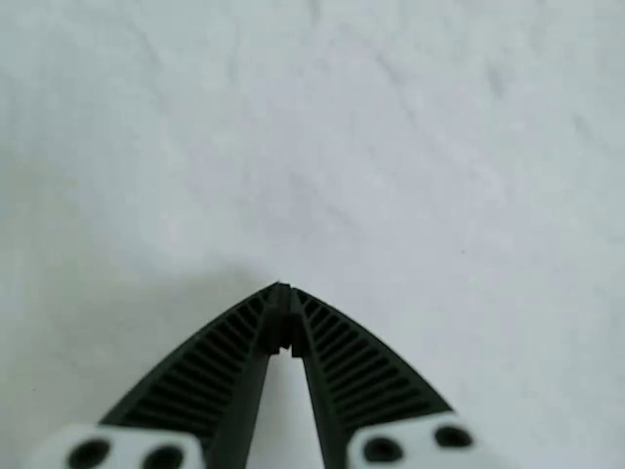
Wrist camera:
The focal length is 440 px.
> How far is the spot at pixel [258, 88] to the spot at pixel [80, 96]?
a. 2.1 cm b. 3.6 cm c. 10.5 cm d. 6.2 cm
d.
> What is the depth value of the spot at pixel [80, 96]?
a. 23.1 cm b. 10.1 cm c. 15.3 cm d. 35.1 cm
c.
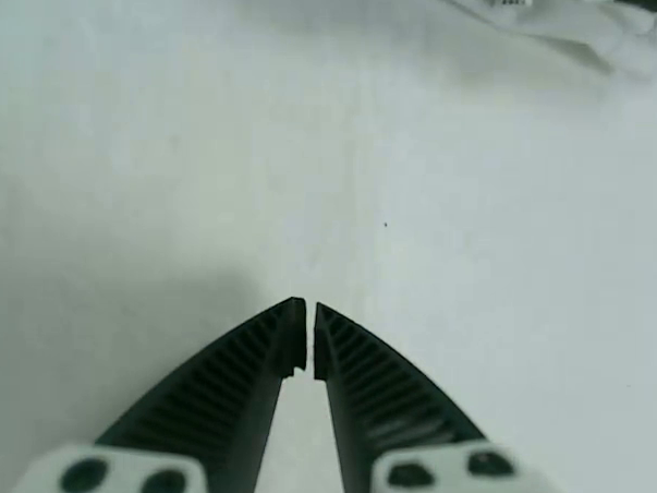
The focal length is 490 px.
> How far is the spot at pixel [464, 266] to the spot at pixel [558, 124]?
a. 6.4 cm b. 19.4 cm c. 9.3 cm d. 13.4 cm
a.
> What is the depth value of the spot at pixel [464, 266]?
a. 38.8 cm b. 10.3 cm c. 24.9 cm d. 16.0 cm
d.
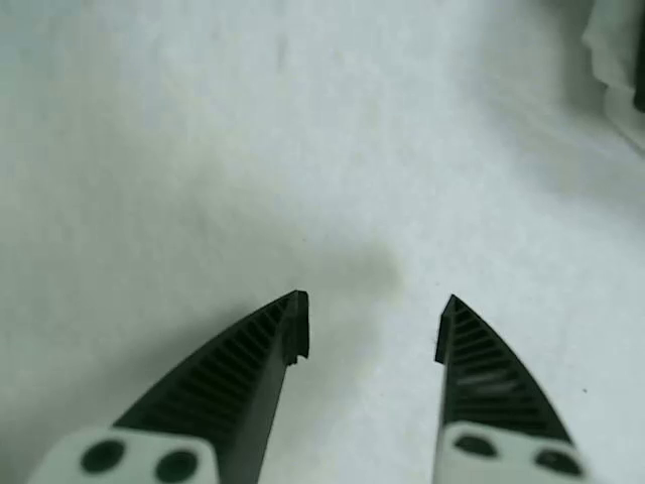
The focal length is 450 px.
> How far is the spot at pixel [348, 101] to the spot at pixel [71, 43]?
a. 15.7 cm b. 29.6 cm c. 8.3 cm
c.
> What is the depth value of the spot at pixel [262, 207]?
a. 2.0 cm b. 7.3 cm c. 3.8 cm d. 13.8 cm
d.
